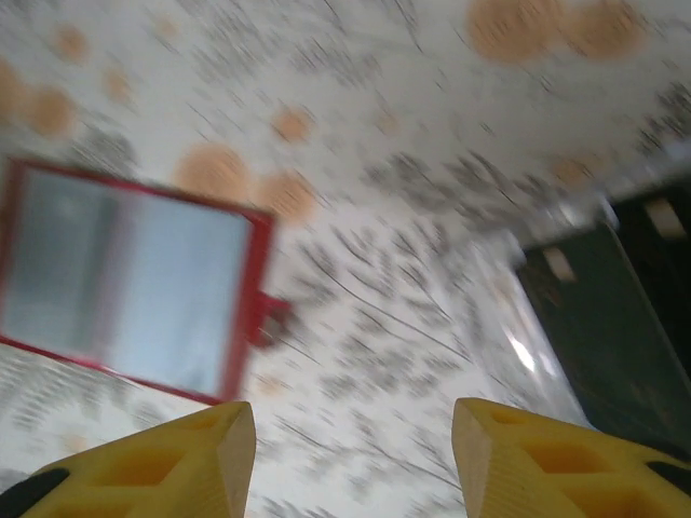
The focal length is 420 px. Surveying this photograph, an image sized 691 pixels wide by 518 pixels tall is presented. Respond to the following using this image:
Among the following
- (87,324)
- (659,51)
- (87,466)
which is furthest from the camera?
(87,324)

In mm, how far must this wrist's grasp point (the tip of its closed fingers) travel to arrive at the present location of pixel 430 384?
126

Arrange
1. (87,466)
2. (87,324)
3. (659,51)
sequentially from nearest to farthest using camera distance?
(87,466) → (659,51) → (87,324)

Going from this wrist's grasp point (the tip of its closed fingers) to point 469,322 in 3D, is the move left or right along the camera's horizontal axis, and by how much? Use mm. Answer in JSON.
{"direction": "right", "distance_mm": 58}

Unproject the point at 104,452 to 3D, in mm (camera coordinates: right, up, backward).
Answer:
(-40, -32, -69)

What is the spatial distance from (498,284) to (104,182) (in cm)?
21.7

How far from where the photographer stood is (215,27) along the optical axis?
0.730ft

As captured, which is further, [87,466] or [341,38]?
[341,38]

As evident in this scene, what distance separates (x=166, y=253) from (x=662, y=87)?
257 millimetres

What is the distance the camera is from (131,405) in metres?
0.231

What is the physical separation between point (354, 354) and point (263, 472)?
3.16 inches

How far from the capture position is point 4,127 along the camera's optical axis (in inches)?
9.47

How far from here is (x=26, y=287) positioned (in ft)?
0.781

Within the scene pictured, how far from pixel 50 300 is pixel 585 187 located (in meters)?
0.290

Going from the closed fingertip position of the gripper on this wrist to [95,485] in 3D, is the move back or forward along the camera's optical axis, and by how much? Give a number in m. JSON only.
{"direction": "back", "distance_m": 0.033}

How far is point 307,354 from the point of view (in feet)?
0.714

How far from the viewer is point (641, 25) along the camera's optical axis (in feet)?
0.638

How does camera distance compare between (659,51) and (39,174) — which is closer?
(659,51)

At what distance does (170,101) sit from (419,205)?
5.71 inches

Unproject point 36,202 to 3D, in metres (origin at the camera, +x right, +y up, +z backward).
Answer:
(-0.178, 0.032, -0.238)

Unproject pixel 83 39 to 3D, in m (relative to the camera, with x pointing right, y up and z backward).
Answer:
(-0.148, 0.123, -0.233)

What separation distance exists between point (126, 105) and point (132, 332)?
0.411 feet

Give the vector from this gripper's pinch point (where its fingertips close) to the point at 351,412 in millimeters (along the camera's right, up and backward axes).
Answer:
(0, -43, -122)

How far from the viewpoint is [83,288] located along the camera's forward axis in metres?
0.232

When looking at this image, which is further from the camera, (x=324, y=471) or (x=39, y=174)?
(x=39, y=174)

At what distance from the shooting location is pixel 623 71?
7.70 inches

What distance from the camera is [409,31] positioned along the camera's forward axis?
0.209 metres
